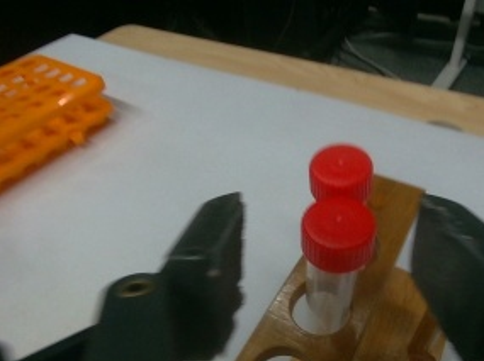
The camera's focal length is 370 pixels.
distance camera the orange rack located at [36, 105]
33.3 centimetres
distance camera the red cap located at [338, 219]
10.3 centimetres
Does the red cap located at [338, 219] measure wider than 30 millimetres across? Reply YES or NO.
NO
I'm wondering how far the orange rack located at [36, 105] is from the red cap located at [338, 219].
34.8 centimetres
